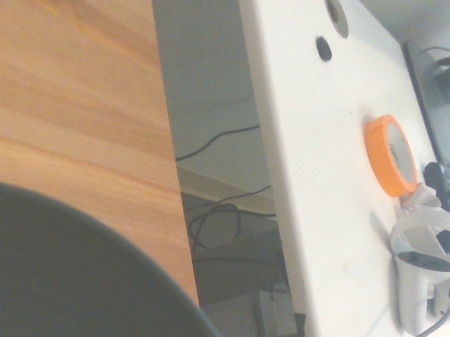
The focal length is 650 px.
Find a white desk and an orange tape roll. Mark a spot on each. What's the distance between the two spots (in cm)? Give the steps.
White desk: at (317, 253), depth ≈ 62.4 cm
Orange tape roll: at (389, 155), depth ≈ 81.1 cm
Gap in the image plane ≈ 17.0 cm
Depth gap = 81.1 - 62.4 = 18.7 cm
Total distance = sqrt(gap in the image plane^2 + depth gap^2) = sqrt(17.0^2 + 18.7^2) = 25.3 cm
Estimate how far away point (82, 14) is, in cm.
45.3
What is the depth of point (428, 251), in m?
0.809
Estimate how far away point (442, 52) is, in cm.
130.8
